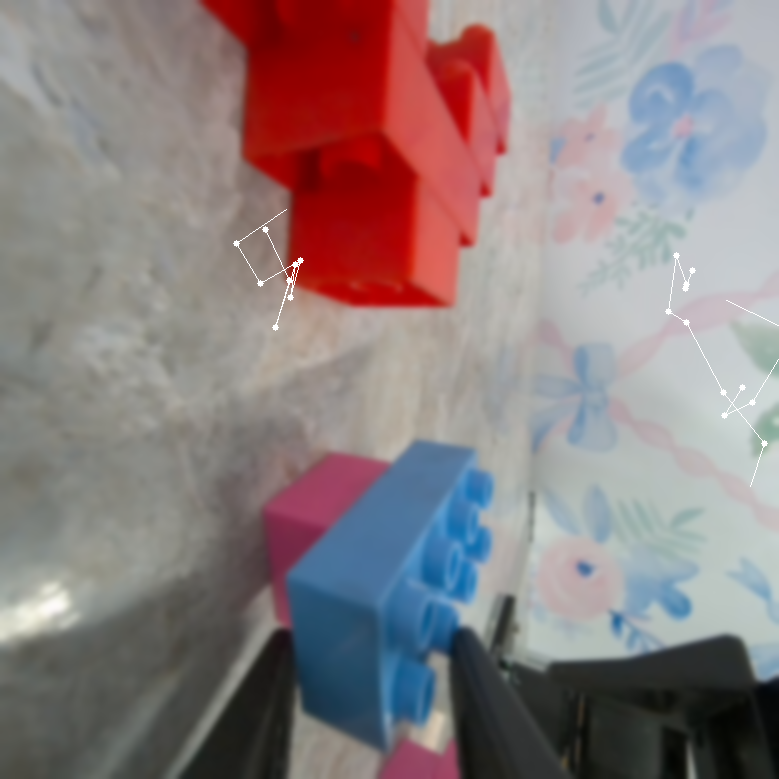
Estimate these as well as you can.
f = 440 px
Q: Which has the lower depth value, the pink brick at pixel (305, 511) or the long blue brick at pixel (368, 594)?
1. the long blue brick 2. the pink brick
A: 1
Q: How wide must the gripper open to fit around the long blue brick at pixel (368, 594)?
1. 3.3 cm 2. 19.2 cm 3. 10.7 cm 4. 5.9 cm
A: 1
